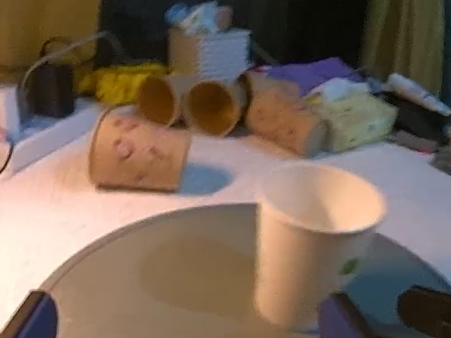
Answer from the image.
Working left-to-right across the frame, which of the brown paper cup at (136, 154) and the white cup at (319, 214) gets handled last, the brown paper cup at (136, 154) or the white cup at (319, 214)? the white cup
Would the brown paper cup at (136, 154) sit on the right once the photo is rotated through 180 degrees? yes
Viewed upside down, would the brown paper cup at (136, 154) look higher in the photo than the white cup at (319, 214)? no
